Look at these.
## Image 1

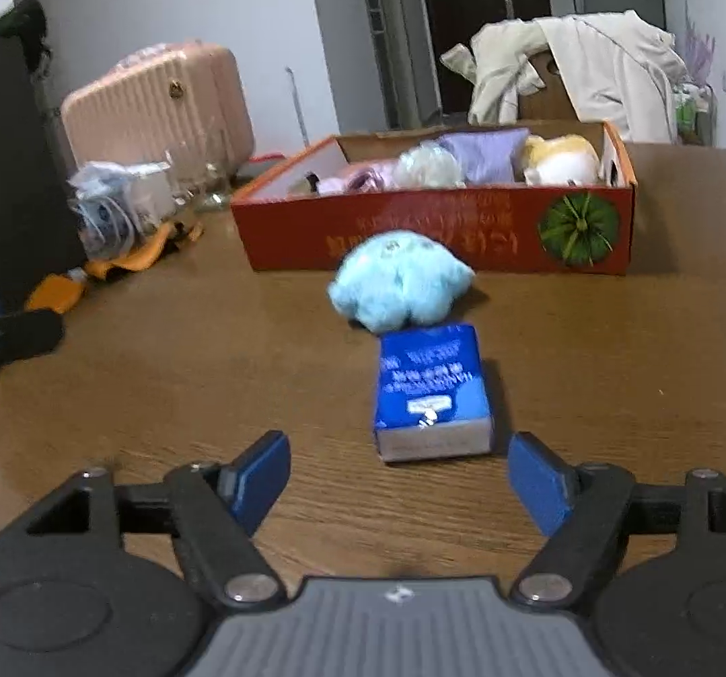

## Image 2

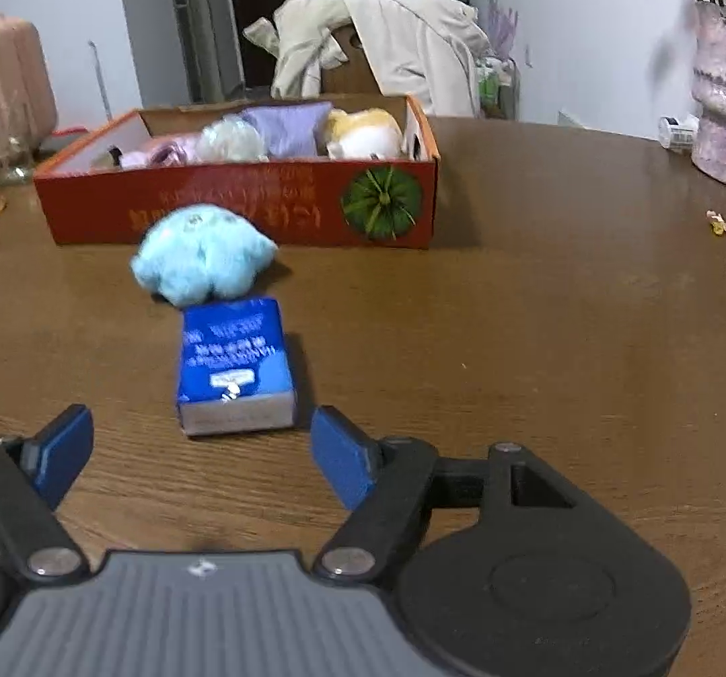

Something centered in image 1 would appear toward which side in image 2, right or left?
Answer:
left
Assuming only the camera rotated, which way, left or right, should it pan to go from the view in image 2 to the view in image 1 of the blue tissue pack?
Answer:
left
